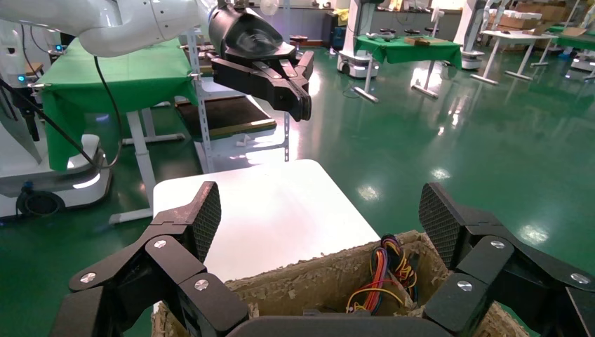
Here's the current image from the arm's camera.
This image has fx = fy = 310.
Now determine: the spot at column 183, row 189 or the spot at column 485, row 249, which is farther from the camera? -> The spot at column 183, row 189
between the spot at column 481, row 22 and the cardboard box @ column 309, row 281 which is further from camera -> The spot at column 481, row 22
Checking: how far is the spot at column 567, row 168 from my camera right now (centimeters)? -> Approximately 235 centimeters
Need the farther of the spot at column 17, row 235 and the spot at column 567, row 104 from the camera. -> The spot at column 567, row 104
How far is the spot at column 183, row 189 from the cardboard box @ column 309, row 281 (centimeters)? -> Approximately 68 centimeters
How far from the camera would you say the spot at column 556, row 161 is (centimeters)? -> Approximately 245 centimeters
